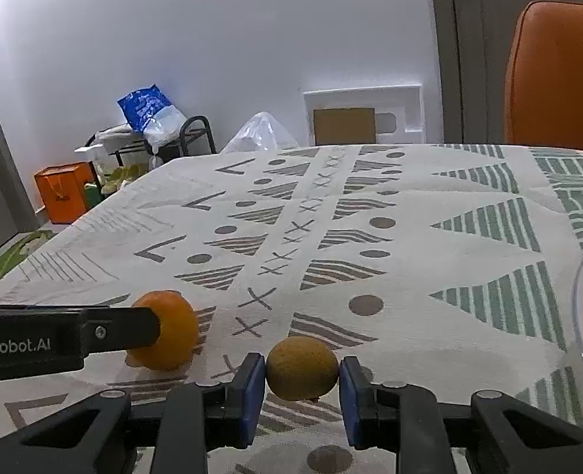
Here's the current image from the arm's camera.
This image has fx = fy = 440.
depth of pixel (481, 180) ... 33.8 cm
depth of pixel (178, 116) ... 185.5 cm
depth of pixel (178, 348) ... 22.4 cm
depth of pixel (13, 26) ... 198.8 cm
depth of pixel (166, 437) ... 7.0 cm
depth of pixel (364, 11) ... 144.9 cm
